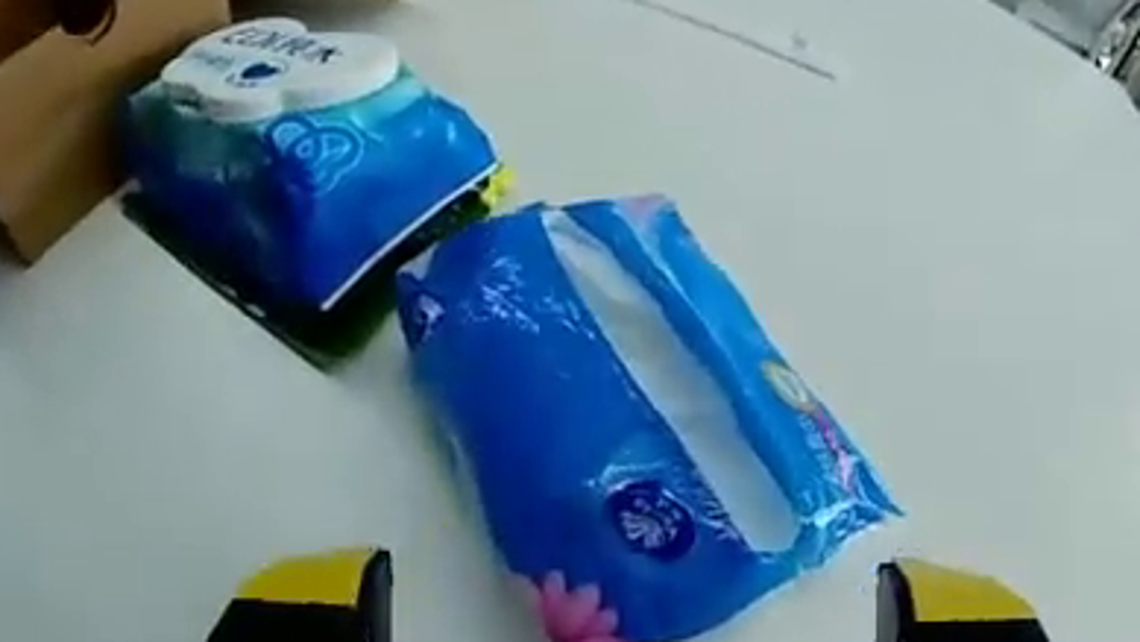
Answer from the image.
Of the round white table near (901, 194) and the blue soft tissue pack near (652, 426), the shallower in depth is the blue soft tissue pack.
